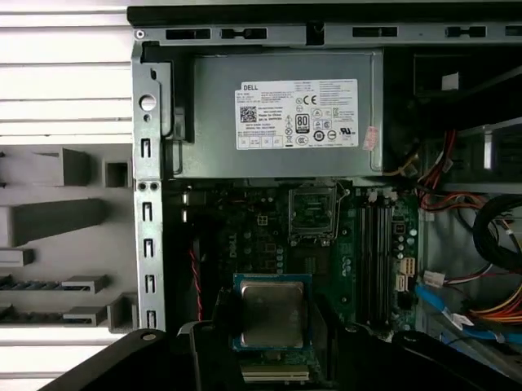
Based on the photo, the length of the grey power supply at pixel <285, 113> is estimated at 11.9cm.
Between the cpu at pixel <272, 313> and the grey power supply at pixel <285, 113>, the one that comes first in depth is the cpu.
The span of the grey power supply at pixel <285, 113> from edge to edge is 7.9cm.
